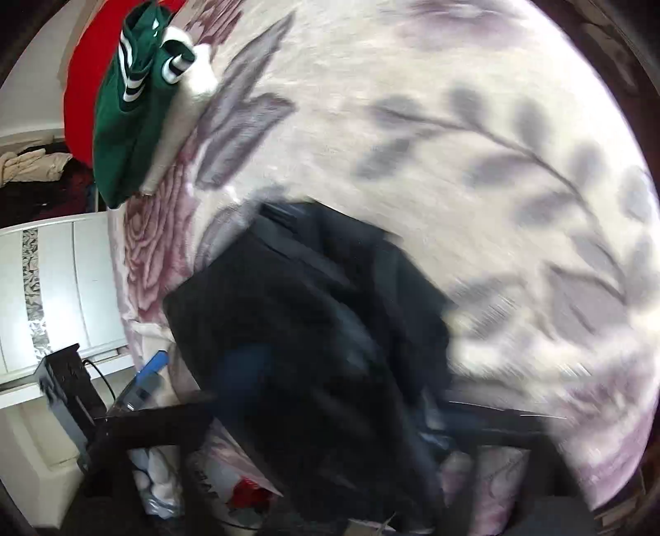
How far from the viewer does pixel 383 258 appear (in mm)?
203

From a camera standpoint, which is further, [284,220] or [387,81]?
[284,220]

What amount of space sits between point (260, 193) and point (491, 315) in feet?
0.861

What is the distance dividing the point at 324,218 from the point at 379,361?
0.136 meters

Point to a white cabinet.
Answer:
[54,280]

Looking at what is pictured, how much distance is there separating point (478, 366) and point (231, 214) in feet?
1.052

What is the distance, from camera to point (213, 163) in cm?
30.6

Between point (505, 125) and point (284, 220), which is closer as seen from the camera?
point (505, 125)

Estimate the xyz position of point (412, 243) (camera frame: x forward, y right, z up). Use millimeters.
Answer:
(201, 69, 30)

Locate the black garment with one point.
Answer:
(313, 330)

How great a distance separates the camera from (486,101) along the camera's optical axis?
14.2cm

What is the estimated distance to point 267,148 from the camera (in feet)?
0.840

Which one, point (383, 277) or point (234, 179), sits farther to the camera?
point (234, 179)

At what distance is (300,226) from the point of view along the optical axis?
0.801 ft

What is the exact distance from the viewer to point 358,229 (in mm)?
218

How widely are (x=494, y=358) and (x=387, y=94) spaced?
0.251m

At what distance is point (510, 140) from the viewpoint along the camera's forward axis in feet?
0.465

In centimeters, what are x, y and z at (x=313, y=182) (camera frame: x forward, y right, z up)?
(23.6, -1.5, 9.5)

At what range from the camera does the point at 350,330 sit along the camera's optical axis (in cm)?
20.1
